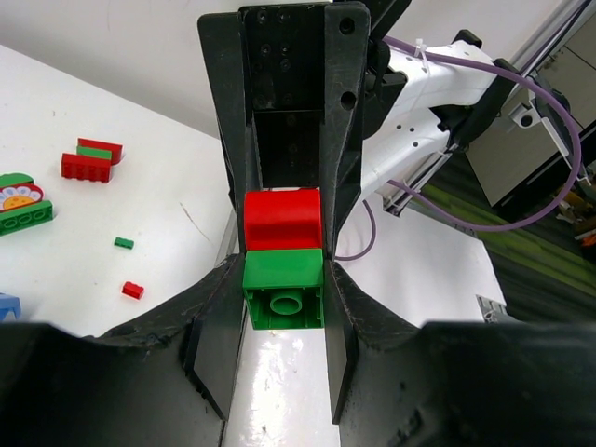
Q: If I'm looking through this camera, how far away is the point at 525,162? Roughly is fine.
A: 321 centimeters
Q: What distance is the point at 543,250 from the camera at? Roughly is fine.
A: 336 centimeters
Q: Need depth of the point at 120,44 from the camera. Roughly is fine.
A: 69 centimeters
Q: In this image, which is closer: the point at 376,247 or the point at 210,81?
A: the point at 210,81
